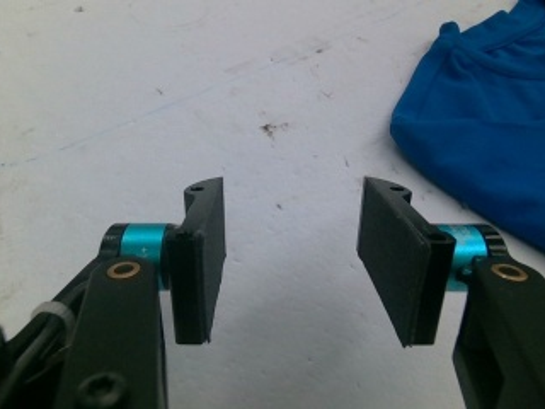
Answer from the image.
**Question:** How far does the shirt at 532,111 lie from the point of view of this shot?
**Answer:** The shirt at 532,111 sits about 19.1 cm away.

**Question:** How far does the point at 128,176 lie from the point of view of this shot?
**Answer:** The point at 128,176 sits about 14.7 cm away.

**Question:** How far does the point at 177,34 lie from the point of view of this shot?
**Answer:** The point at 177,34 sits about 21.4 cm away.

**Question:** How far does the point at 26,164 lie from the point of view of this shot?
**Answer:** The point at 26,164 sits about 14.6 cm away.

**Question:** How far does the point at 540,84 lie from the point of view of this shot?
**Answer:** The point at 540,84 sits about 20.5 cm away.

